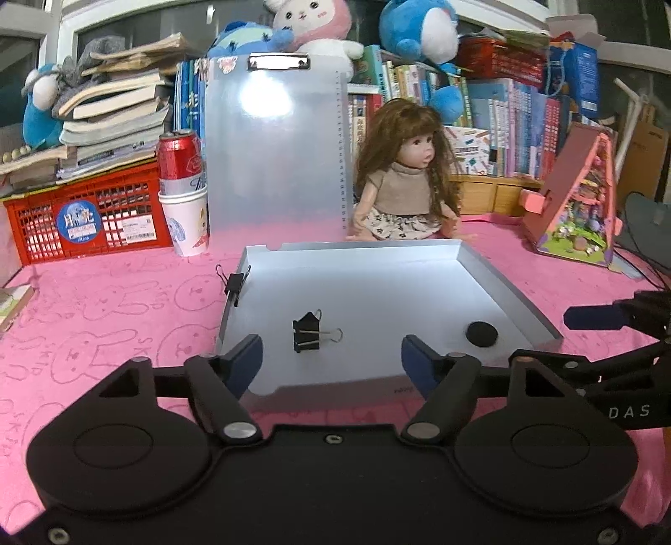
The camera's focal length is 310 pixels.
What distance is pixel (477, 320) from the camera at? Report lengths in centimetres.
30.8
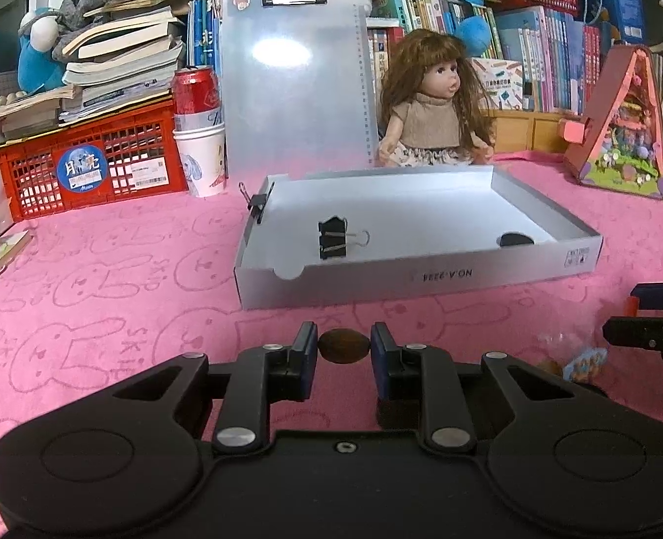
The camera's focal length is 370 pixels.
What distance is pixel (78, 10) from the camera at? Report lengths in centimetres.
40.0
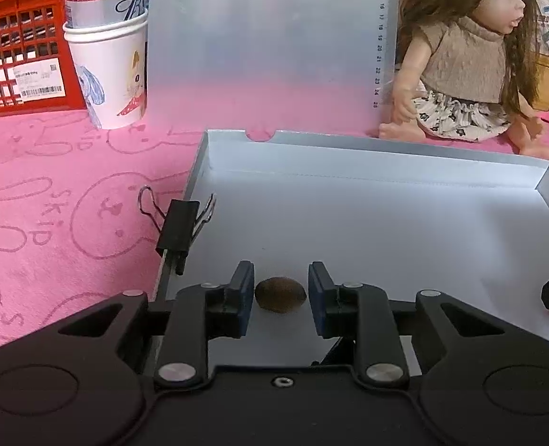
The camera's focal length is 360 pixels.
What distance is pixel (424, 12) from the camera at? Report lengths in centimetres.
26.7
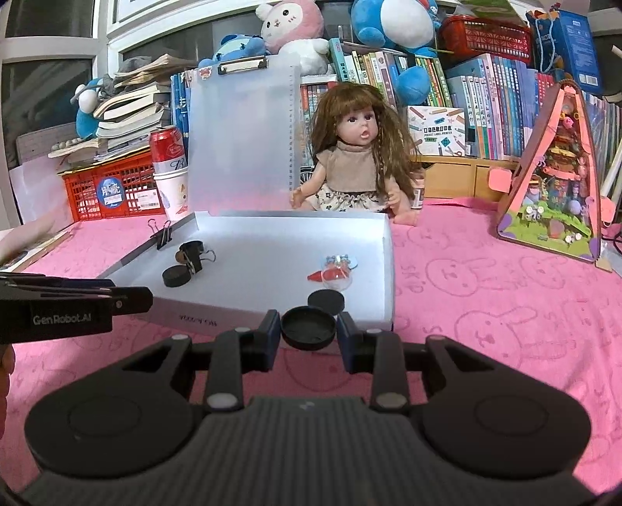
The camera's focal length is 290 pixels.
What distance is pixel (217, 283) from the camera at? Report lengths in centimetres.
30.3
